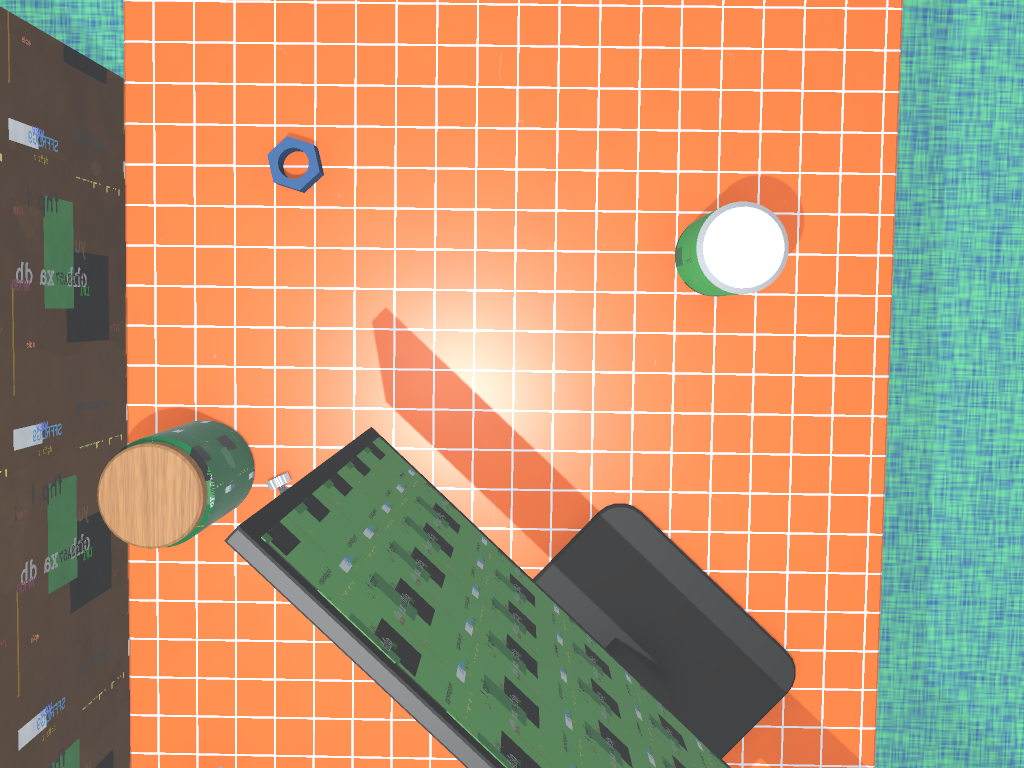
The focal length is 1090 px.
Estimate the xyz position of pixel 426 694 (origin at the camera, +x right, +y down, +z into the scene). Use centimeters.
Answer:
(-3.3, 12.1, 42.3)

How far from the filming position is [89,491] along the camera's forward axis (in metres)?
1.58

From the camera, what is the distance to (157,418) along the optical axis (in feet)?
3.00

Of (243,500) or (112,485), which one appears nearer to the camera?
(112,485)

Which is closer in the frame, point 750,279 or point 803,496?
point 750,279

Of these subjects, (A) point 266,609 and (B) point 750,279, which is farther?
(A) point 266,609

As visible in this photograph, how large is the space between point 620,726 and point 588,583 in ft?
0.94

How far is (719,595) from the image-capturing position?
90.7 cm

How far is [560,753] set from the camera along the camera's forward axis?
49.4 cm

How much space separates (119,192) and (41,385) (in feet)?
1.30

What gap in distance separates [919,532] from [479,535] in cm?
128.4

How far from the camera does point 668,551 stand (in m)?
0.91

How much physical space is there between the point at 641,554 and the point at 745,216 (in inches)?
11.70

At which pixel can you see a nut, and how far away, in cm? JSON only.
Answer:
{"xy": [279, 160], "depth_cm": 88.2}

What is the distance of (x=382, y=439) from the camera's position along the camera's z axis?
76.5 cm

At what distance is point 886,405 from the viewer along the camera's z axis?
905 mm

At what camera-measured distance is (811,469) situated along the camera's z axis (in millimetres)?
909

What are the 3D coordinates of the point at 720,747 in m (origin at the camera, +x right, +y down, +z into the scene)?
(0.175, 0.305, 0.915)
